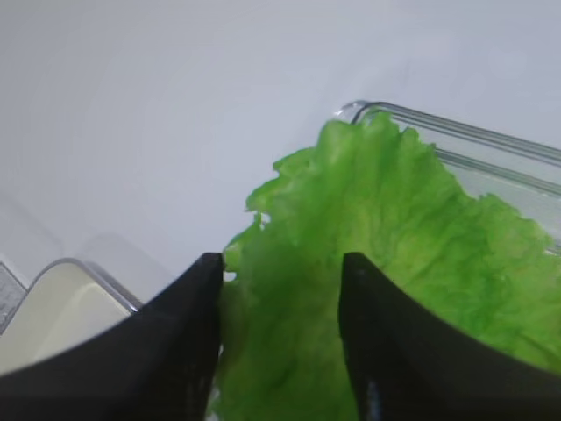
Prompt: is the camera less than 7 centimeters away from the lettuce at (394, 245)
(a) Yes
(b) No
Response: b

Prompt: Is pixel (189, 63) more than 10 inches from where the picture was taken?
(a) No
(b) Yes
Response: b

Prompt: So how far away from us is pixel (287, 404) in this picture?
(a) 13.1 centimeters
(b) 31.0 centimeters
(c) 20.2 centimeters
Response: a

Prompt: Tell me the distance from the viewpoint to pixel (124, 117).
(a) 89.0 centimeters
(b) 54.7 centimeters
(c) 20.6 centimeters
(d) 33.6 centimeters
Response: d

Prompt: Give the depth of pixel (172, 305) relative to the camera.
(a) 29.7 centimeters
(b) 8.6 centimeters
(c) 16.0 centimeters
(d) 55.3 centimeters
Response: b

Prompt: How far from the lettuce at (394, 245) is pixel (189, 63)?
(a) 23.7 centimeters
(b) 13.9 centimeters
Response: a

